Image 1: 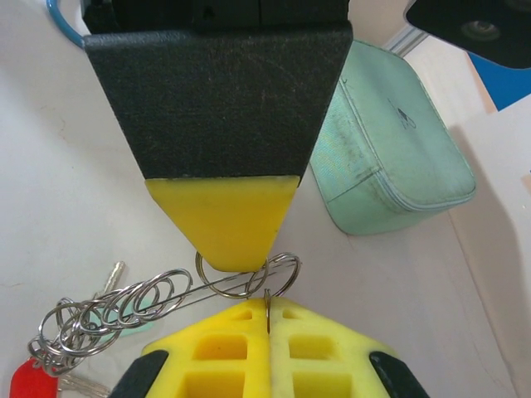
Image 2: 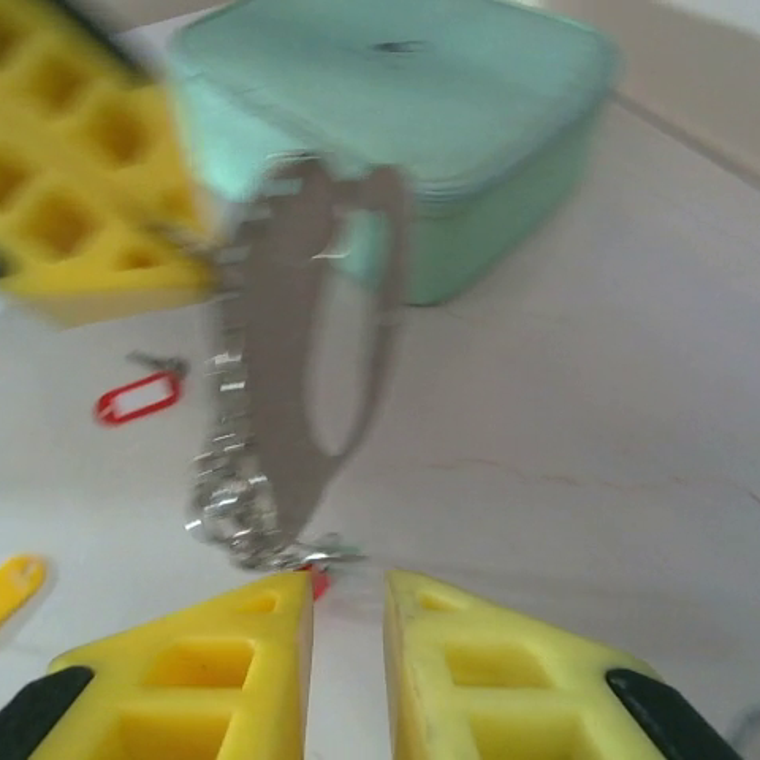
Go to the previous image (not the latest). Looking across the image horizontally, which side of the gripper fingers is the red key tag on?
left
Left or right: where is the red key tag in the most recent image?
left
